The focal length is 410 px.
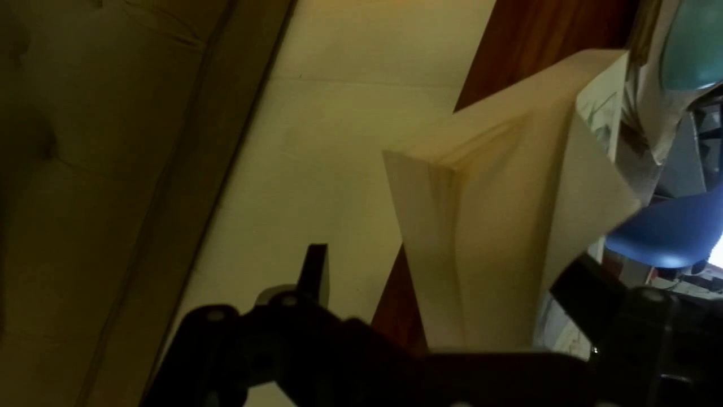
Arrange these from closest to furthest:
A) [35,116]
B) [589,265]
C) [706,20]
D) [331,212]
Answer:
[589,265], [706,20], [331,212], [35,116]

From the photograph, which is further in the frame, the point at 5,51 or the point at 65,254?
the point at 5,51

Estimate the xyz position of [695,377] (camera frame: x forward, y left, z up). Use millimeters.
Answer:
(114, -91, -47)

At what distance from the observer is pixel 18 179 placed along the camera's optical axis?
0.41 m

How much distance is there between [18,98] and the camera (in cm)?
43.6

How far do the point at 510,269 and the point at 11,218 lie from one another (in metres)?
0.46

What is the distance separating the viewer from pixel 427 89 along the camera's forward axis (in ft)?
1.06

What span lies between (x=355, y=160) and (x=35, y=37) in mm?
374

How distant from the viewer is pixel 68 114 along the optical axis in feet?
1.33

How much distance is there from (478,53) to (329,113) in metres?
0.21

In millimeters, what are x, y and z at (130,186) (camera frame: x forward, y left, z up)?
(417, 235, 20)

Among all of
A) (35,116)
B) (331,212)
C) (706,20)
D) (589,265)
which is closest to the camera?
(589,265)

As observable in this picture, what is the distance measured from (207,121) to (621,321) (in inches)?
17.37

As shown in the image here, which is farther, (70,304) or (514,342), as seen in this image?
(70,304)

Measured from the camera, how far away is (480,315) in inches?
6.11

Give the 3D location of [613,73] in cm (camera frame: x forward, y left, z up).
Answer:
(17.3, -10.4, 5.6)

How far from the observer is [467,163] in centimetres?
12.9

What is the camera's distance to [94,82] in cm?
39.8

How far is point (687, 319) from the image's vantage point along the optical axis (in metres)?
0.11

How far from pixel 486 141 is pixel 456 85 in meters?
0.19

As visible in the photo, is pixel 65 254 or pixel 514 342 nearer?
pixel 514 342

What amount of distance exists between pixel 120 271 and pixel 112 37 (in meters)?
0.23

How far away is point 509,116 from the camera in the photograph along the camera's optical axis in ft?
0.47
